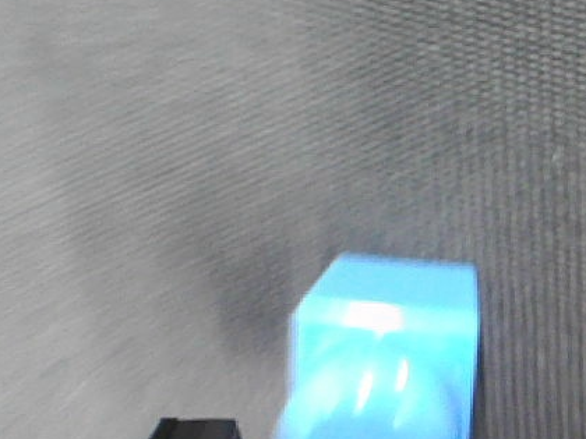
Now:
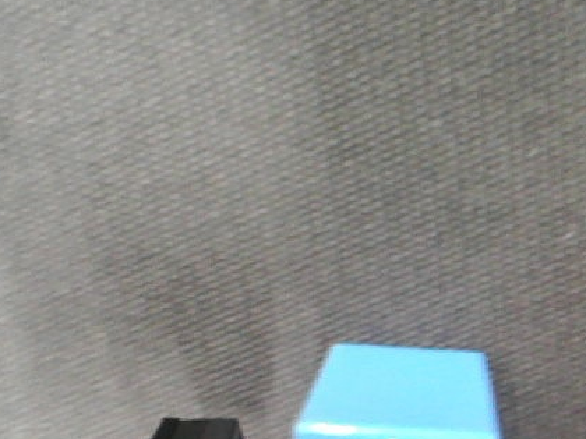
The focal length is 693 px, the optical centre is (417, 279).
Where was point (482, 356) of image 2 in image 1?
[472, 267]
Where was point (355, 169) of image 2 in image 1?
[358, 90]
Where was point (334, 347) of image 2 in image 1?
[337, 258]
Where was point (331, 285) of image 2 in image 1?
[334, 201]
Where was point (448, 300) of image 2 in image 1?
[442, 218]
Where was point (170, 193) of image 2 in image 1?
[189, 111]
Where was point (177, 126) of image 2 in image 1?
[197, 48]
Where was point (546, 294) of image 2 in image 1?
[534, 214]
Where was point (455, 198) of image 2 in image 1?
[450, 120]
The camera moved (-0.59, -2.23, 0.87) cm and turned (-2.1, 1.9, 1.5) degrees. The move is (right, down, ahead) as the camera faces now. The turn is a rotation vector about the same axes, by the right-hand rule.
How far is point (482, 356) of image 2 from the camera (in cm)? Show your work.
Match in image 1: (472, 267)
Lens distortion: small
Corrected for the turn = (472, 267) rotated by (2.1, -1.9, -1.5) degrees = (448, 240)
Disparity in y = 240 - 356 = -116 px
Pixels from centre = 240 - 279 = -39 px
Depth = (focal length * move down - pixels from centre * move ahead) / disparity = (693 * (-2.23) - (-39) * 0.87) / (-116) = (-1545.39 - (-33.93)) / (-116) = -1511.46 / (-116) = 13.0 cm
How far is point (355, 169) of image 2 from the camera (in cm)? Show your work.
Match in image 1: (358, 90)
Lens distortion: small
Corrected for the turn = (358, 90) rotated by (2.1, -1.9, -1.5) degrees = (329, 64)
Disparity in y = 64 - 169 = -105 px
Pixels from centre = 64 - 279 = -215 px
Depth = (focal length * move down - pixels from centre * move ahead) / disparity = (693 * (-2.23) - (-215) * 0.87) / (-105) = (-1545.39 - (-187.05)) / (-105) = -1358.34 / (-105) = 12.9 cm
